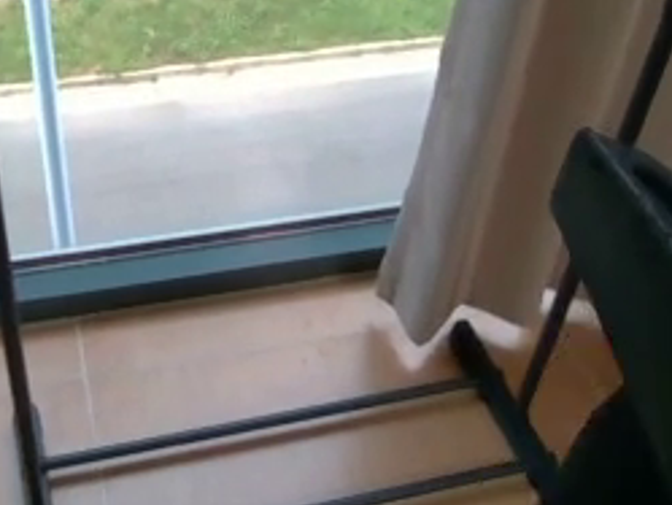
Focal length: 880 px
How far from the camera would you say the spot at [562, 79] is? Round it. Roughly 1.25 meters
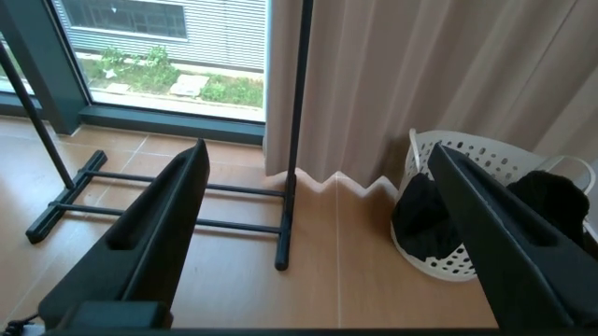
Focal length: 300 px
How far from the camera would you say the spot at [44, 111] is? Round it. Roughly 1.21 meters
